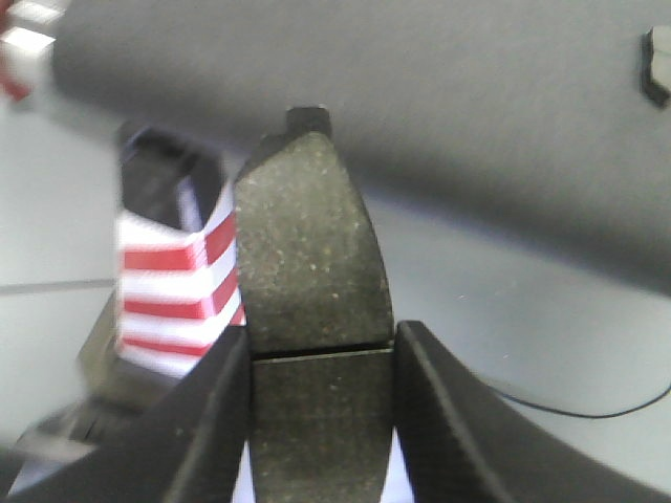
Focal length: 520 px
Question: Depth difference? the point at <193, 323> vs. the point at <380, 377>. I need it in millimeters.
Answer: 670

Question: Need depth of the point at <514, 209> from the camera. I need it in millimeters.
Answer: 419

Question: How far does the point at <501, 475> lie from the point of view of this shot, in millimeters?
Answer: 65

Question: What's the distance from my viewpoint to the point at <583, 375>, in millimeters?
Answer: 1126

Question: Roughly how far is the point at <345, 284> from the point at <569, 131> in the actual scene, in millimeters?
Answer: 400

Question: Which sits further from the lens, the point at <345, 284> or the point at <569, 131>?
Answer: point at <569, 131>

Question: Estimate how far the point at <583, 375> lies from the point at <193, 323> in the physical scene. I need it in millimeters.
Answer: 848

